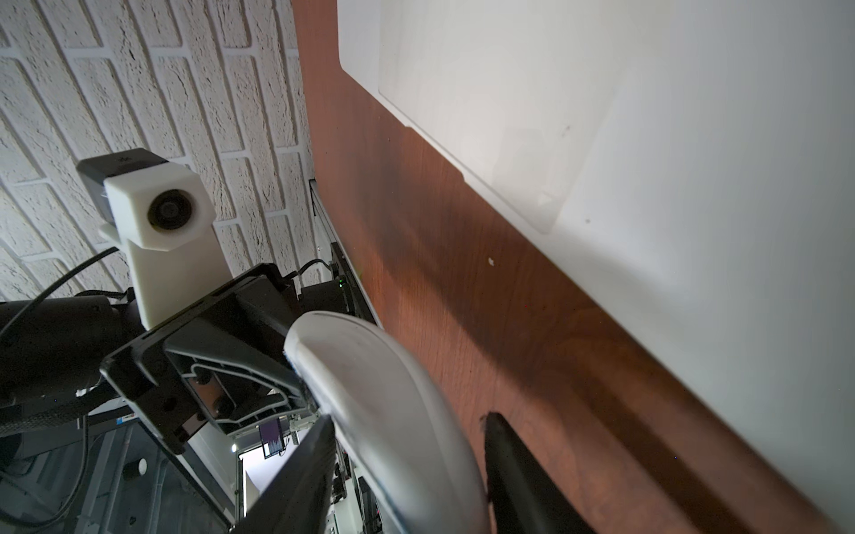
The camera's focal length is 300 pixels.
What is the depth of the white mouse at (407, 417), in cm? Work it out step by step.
Actual span ≈ 3.1 cm
Opposite edges: (347, 451), (444, 397)
Span in pixels = √((444 − 347)² + (451 − 397)²) = 111 px
Distance = focal length × actual span ÷ span in pixels = 300 × 3.1 ÷ 111 = 8.4 cm
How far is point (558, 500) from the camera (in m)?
0.062
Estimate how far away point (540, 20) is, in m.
0.070
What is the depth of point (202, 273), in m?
0.180
